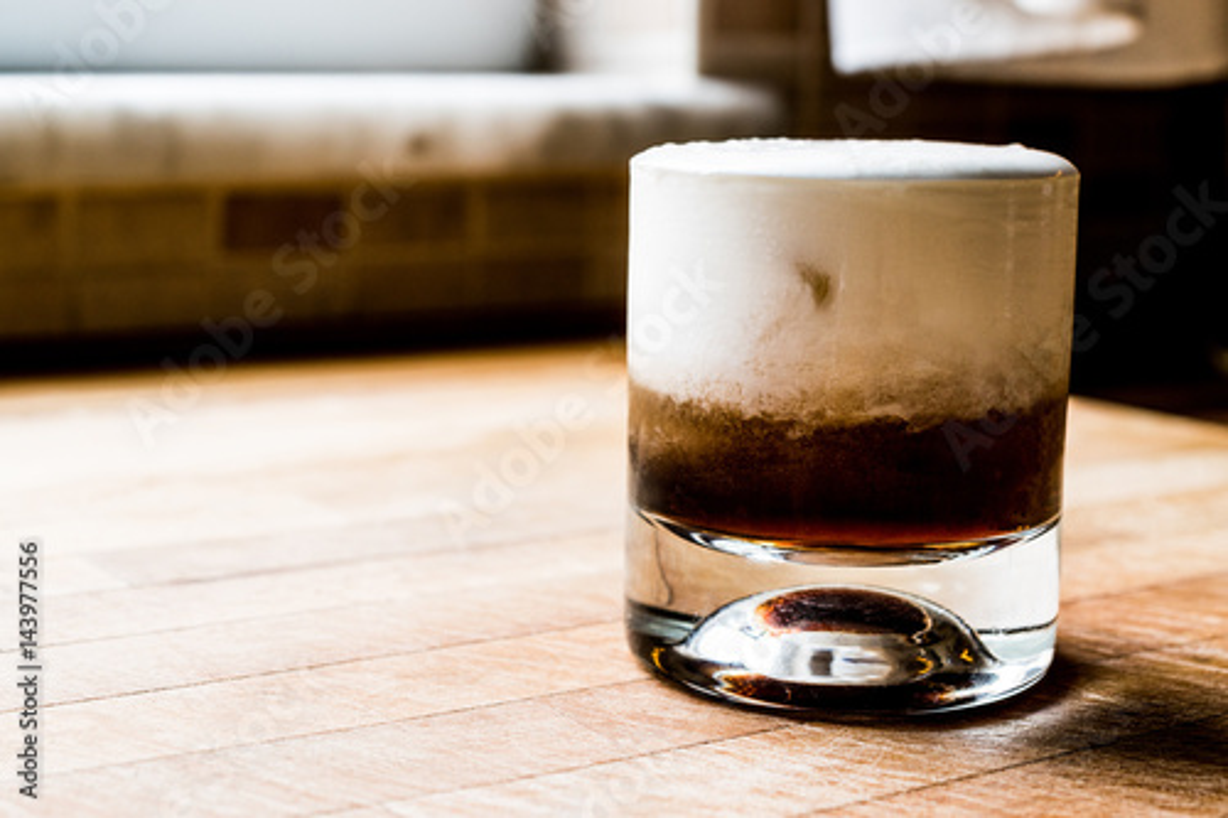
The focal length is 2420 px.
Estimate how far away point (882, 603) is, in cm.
41.0
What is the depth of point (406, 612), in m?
0.485
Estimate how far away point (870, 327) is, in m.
0.401
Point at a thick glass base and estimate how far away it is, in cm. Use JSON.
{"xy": [843, 617], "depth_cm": 41.2}
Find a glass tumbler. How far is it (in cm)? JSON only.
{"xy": [848, 416], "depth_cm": 40.4}
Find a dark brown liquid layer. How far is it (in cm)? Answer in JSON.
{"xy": [848, 475], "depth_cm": 40.4}
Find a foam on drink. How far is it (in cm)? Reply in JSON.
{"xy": [851, 278], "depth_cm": 40.0}
